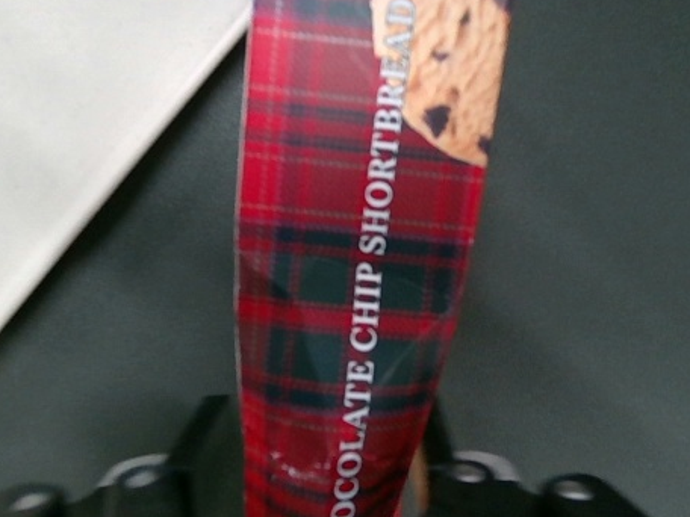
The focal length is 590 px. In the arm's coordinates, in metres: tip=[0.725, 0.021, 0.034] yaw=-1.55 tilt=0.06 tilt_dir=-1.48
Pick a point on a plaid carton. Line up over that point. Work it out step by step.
Plaid carton: at (360, 248)
Going straight down, the gripper lands at: (314, 414)
Offset right in the image ≈ 0.009 m
Offset up in the image ≈ 0.059 m
Image right, in the arm's axes = (cos(yaw), sin(yaw)) = (cos(-1.55), sin(-1.55)) = (0.021, -1.000)
Image up, in the arm's axes = (-sin(yaw), cos(yaw)) = (1.000, 0.021)
Move = offset right · image right + offset up · image up = 0.009 · (0.021, -1.000) + 0.059 · (1.000, 0.021) = (0.059, -0.008) m
Target = tip + move = (0.725, 0.021) + (0.059, -0.008) = (0.784, 0.013) m
Length of the move = √(0.059² + (-0.008)²) = 0.060 m
Lined up before moving (within 0.02 m)? 0.060 ≥ 0.02, so no
